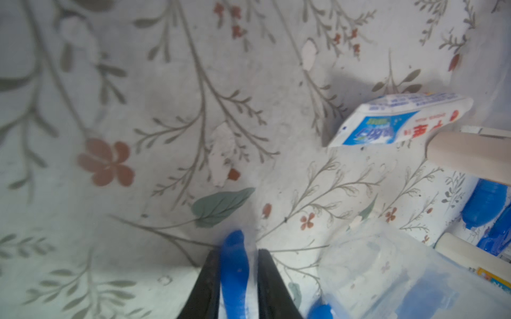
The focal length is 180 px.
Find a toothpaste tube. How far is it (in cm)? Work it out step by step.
Pixel: (398, 124)
Edges: (398, 93), (401, 141)
Apparent size = sqrt((401 - 398)^2 + (141 - 93)^2) = 48 px
True size: about 2.4 cm
Distance = focal length * true size / apparent size = 180 * 2.4 / 48 = 9.0 cm
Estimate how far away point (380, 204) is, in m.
0.129
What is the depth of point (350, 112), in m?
0.095
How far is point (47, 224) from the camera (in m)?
0.066
